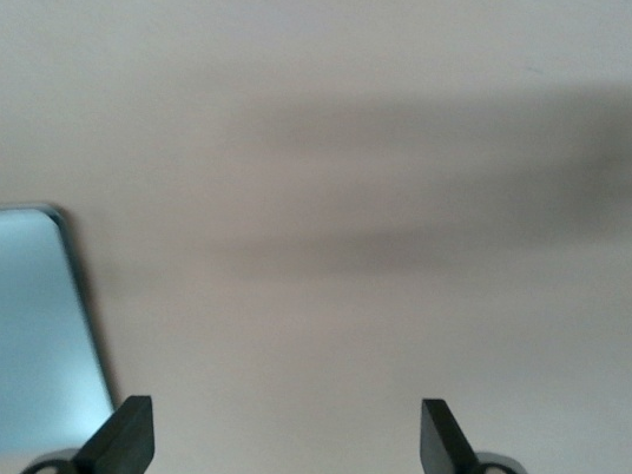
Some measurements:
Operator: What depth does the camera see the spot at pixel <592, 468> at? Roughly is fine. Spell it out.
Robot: forty-nine centimetres
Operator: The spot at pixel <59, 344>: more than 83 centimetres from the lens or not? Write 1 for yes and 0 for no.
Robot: 0
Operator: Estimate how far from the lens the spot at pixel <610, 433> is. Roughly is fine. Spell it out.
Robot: forty-seven centimetres
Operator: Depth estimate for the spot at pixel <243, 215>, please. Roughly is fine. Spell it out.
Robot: thirty-three centimetres
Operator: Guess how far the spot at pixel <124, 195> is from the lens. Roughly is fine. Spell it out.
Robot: thirty-one centimetres
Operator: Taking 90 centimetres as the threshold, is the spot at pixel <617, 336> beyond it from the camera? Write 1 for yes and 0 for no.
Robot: 0
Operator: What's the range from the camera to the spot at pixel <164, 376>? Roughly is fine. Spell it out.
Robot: thirty-seven centimetres
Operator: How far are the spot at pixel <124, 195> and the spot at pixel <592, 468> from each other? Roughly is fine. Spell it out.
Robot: fifty-five centimetres
